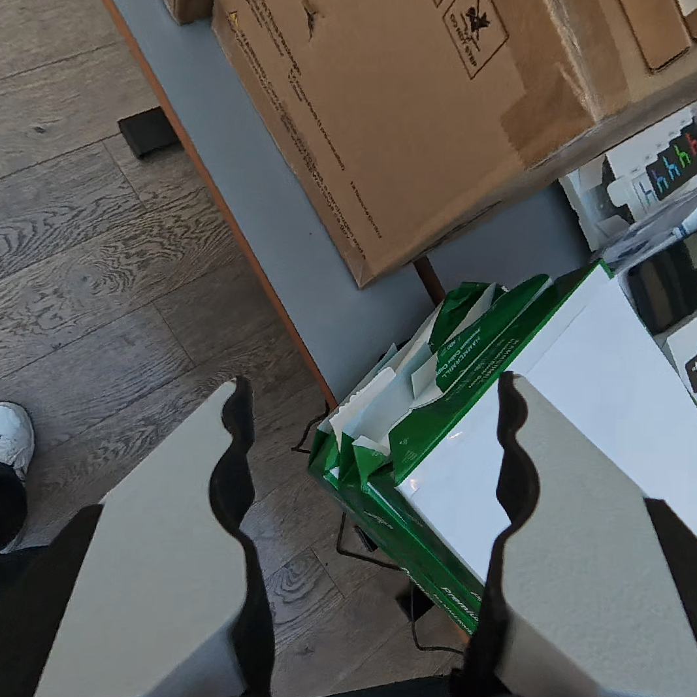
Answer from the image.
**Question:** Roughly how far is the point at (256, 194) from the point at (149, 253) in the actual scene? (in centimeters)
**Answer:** 73.5

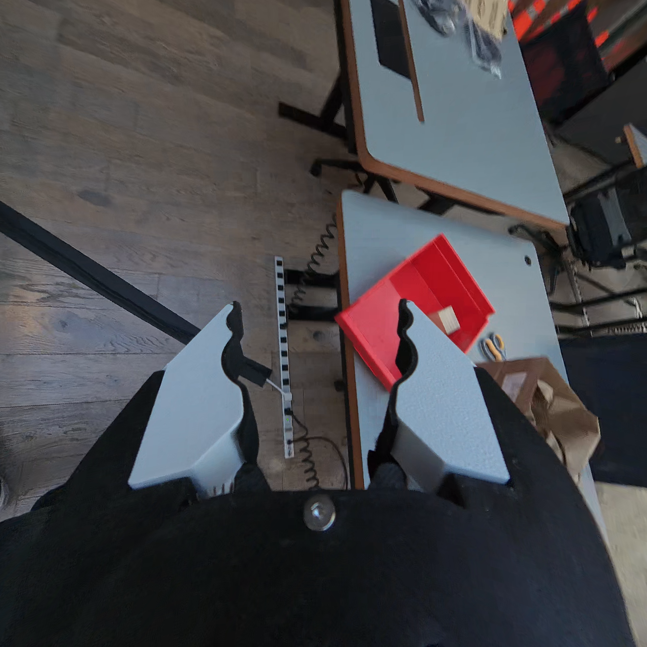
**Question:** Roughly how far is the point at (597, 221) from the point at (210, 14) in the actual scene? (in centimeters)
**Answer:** 274.6

